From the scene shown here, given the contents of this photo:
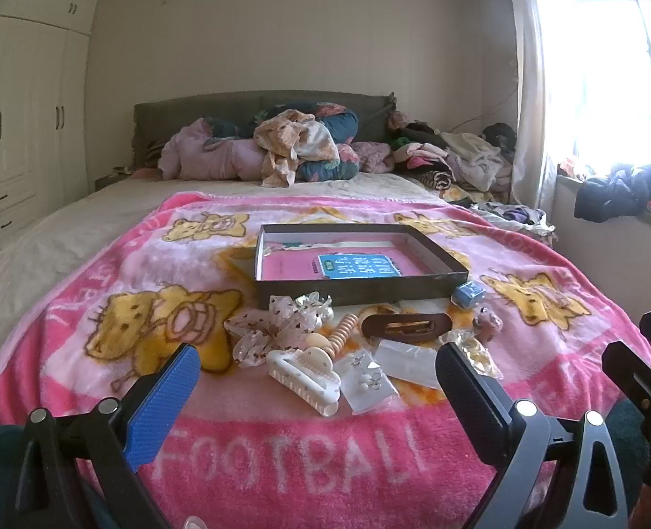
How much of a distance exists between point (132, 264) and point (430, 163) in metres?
1.76

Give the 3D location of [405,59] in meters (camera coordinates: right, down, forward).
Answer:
(0.717, -1.789, 1.987)

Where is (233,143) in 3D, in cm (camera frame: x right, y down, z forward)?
(-46.1, -61.6, 132.0)

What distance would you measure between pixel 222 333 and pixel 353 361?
0.479 feet

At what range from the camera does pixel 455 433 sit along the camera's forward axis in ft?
0.65

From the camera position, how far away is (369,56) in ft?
6.45

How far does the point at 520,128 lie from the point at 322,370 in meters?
2.15

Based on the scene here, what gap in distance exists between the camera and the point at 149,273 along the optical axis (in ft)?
1.33

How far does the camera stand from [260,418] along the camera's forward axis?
8.23 inches

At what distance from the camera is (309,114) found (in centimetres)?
135.9

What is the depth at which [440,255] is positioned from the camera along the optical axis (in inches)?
18.41

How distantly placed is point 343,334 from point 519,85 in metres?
2.27

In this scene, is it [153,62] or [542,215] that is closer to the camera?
[542,215]

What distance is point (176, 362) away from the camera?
8.8cm

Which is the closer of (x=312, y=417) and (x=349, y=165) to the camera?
(x=312, y=417)

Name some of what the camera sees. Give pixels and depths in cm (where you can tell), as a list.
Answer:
- blue card [354, 265]: 46.4 cm
- dark box [359, 291]: 35.8 cm
- sheer spotted bow [270, 333]: 27.3 cm
- brown hair clip [406, 326]: 30.7 cm
- soft pink blanket [317, 466]: 17.7 cm
- beaded bracelet [343, 333]

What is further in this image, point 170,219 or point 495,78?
point 495,78

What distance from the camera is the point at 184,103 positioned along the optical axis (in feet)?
6.09
